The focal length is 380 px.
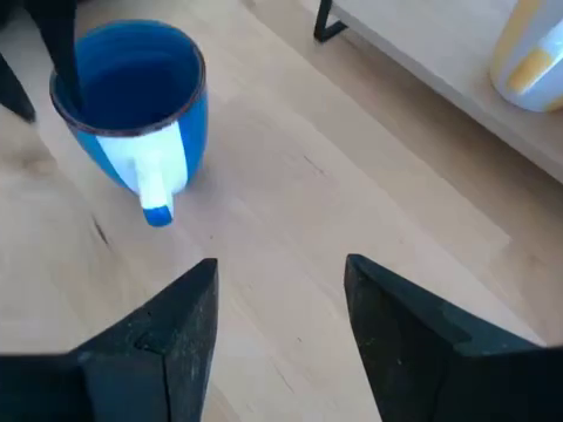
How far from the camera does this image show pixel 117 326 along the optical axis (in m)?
0.065

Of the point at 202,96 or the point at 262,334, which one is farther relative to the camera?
the point at 262,334

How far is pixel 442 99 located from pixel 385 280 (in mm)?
316

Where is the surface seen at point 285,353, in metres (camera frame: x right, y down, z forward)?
(0.002, 0.093, 0.250)

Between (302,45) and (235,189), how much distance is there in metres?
0.170

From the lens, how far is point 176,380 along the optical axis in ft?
0.213

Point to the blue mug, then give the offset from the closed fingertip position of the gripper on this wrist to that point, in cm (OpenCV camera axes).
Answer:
(133, 108), offset (-10.4, -9.0, 14.7)

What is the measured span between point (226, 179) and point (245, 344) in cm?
12.5

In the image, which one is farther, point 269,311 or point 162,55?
point 269,311

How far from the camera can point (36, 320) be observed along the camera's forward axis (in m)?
0.239

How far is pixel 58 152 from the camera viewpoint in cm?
29.3

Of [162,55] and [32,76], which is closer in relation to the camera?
[162,55]

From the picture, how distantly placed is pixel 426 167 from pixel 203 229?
0.617ft

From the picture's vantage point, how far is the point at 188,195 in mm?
291

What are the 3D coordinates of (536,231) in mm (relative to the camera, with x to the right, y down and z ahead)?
(194, 16, 309)

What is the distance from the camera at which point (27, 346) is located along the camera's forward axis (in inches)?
9.13

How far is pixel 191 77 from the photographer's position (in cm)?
23.0

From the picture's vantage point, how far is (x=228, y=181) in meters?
0.299
